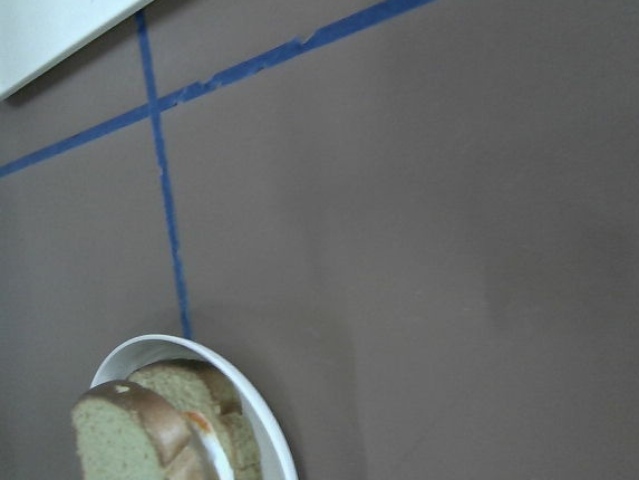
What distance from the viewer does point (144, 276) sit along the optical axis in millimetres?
389

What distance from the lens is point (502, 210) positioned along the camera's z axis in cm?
24.1

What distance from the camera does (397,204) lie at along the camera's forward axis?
0.885ft

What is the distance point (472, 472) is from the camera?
0.263m

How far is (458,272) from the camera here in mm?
256

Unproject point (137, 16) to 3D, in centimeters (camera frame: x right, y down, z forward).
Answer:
(-12.8, -15.8, 36.2)

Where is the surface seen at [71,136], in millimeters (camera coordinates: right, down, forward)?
(-203, -85, 422)

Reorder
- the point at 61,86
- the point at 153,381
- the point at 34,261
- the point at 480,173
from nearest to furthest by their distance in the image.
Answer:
the point at 480,173, the point at 153,381, the point at 61,86, the point at 34,261

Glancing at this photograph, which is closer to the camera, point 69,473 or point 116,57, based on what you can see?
point 116,57

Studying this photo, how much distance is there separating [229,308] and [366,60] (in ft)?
0.590

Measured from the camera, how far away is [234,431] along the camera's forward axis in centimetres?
30.1

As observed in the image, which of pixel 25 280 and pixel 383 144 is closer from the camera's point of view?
pixel 383 144

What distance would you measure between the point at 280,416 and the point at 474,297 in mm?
152

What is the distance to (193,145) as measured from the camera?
1.137 feet

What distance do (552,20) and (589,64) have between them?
0.025m

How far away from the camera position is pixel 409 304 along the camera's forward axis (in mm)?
272

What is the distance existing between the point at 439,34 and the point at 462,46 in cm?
1.3

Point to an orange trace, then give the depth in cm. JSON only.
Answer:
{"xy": [200, 421], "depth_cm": 29.6}
